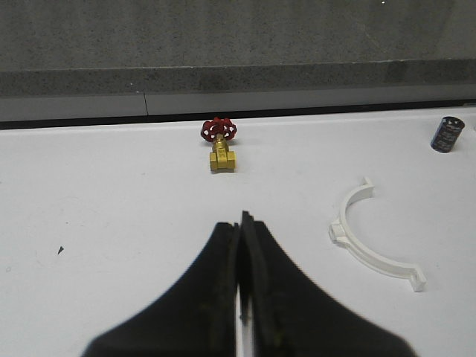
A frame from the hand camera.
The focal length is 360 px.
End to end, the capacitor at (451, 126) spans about 2.0 inches.
